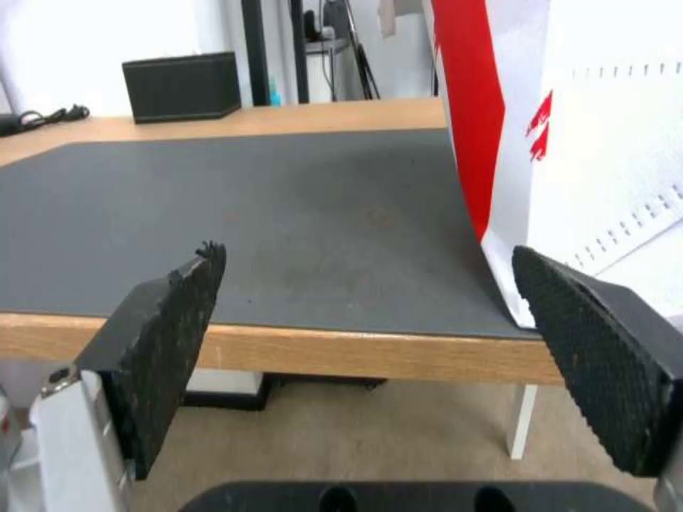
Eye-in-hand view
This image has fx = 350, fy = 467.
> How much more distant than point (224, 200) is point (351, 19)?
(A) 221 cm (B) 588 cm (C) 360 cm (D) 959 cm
A
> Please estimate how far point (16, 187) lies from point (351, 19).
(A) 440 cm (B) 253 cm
B
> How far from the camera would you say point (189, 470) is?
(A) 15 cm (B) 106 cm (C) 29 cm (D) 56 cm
B
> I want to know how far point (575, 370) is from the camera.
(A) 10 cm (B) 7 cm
A
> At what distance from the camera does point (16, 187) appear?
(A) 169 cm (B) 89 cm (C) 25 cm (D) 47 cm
D
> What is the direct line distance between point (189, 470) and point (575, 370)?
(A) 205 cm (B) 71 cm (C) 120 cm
C
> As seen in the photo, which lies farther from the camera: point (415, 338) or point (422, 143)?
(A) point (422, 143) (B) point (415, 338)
A
